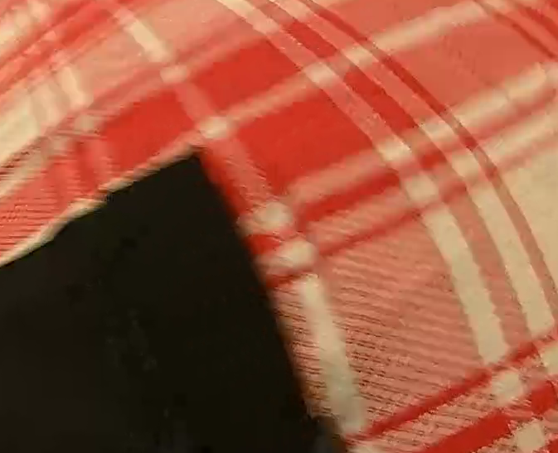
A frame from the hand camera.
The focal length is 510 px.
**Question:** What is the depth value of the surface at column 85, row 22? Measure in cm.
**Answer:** 27.1 centimeters

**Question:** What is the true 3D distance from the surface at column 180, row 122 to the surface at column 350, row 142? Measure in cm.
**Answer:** 6.6 centimeters

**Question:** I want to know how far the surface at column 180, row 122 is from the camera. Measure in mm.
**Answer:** 183 millimeters

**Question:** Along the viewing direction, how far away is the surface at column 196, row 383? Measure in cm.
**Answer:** 12.0 centimeters

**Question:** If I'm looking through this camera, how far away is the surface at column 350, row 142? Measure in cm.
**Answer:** 15.4 centimeters

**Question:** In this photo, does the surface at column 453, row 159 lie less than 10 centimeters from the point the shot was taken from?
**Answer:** Nope

